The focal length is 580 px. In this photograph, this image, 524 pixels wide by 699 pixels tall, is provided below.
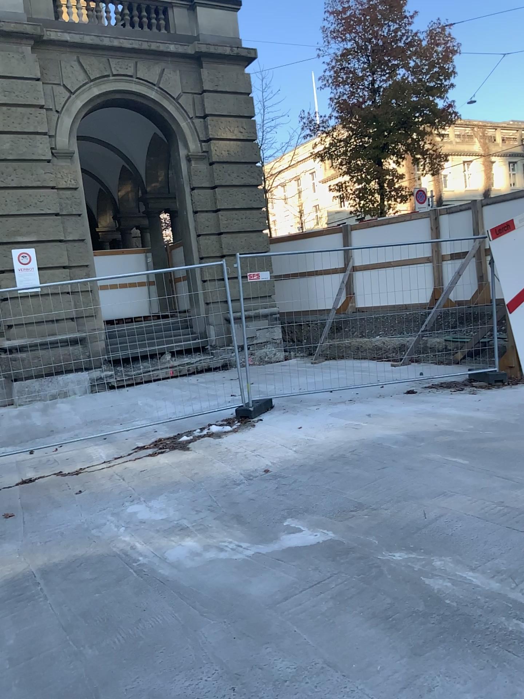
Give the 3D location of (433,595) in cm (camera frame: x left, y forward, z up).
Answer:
(-81, 270, -118)

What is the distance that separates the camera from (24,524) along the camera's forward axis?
14.2ft

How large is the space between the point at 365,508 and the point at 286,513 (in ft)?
1.75

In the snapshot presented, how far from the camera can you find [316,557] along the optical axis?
10.7 ft

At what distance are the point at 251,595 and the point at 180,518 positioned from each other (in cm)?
126

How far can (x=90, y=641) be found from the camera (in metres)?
2.73

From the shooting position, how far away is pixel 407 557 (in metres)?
3.09

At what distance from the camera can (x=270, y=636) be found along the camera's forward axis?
2557 millimetres

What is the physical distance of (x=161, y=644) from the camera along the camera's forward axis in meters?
2.61

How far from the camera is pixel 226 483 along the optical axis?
184 inches

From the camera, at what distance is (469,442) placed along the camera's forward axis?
4.73 m

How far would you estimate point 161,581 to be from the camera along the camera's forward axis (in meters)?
3.23

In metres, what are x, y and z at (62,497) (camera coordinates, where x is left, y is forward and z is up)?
(1.65, 4.83, -1.29)

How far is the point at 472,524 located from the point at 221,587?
1482 mm

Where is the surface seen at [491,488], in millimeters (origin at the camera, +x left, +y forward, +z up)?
(-1518, 3818, -967)
